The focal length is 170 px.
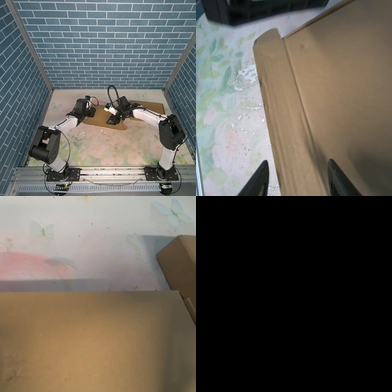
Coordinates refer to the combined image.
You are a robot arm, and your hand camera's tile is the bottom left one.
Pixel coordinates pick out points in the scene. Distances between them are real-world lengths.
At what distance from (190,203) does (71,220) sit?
1.322 feet

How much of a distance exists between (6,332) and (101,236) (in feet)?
0.89

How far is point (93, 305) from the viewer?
0.21 metres

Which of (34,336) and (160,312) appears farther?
(160,312)

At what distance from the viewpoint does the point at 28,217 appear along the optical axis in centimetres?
29.2

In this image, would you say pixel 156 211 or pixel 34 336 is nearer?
pixel 34 336

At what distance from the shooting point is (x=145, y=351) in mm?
218

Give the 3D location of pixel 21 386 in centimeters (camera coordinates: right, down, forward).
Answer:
(-6.4, 7.4, 13.3)

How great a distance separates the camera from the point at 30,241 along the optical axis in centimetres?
27.2

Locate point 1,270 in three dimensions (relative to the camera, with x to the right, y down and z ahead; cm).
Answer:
(-13.7, -3.3, 22.5)

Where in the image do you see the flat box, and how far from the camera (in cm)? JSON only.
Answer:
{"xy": [97, 349], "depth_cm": 18.8}

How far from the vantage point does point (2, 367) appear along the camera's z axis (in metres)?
0.13

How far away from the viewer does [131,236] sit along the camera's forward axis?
0.41 metres

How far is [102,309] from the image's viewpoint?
0.707ft

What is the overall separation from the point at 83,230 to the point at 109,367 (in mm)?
244

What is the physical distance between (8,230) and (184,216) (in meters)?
0.46

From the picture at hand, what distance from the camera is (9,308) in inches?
6.20
